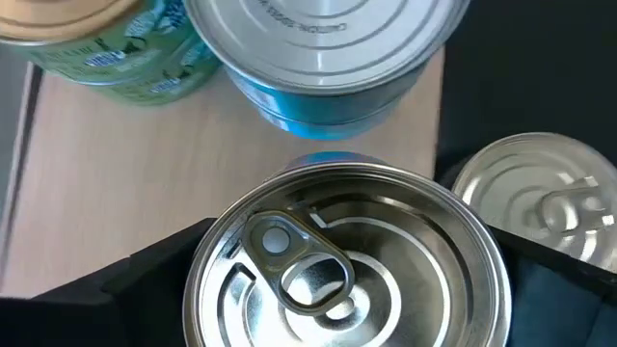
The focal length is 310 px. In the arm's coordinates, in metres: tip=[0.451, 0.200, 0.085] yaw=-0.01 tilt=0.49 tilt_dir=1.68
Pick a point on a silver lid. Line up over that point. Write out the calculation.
Silver lid: at (427, 298)
Spot straight below the gripper: (340, 231)
Offset right in the image ≈ 0.022 m
Offset up in the image ≈ -0.016 m
Image right, in the arm's axes = (cos(yaw), sin(yaw)) = (cos(-0.01), sin(-0.01)) = (1.000, -0.010)
Image up, in the arm's axes = (-sin(yaw), cos(yaw)) = (0.010, 1.000)
Move = offset right · image right + offset up · image up = 0.022 · (1.000, -0.010) + (-0.016) · (0.010, 1.000) = (0.022, -0.016) m
New position = tip + move = (0.451, 0.200) + (0.022, -0.016) = (0.473, 0.184) m
Distance to move = √(0.022² + (-0.016)²) = 0.027 m
Lined up before the move (within 0.02 m)? 0.027 ≥ 0.02, so no
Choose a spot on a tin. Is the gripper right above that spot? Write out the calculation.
Tin: at (324, 62)
Spot straight below the gripper: (340, 231)
Offset right in the image ≈ -0.004 m
Offset up in the image ≈ 0.049 m
Image right, in the arm's axes = (cos(yaw), sin(yaw)) = (cos(-0.01), sin(-0.01)) = (1.000, -0.010)
Image up, in the arm's axes = (-sin(yaw), cos(yaw)) = (0.010, 1.000)
Move = offset right · image right + offset up · image up = -0.004 · (1.000, -0.010) + 0.049 · (0.010, 1.000) = (-0.004, 0.049) m
New position = tip + move = (0.451, 0.200) + (-0.004, 0.049) = (0.447, 0.249) m
Distance to move = √((-0.004)² + 0.049²) = 0.049 m
Lined up (within 0.02 m)? 0.049 ≥ 0.02, so no
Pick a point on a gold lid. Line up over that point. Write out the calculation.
Gold lid: at (35, 19)
Spot straight below the gripper: (340, 231)
Offset right in the image ≈ -0.088 m
Offset up in the image ≈ 0.061 m
Image right, in the arm's axes = (cos(yaw), sin(yaw)) = (cos(-0.01), sin(-0.01)) = (1.000, -0.010)
Image up, in the arm's axes = (-sin(yaw), cos(yaw)) = (0.010, 1.000)
Move = offset right · image right + offset up · image up = -0.088 · (1.000, -0.010) + 0.061 · (0.010, 1.000) = (-0.087, 0.062) m
New position = tip + move = (0.451, 0.200) + (-0.087, 0.062) = (0.364, 0.262) m
Distance to move = √((-0.087)² + 0.062²) = 0.107 m
Lined up before the move (within 0.02 m)? 0.107 ≥ 0.02, so no
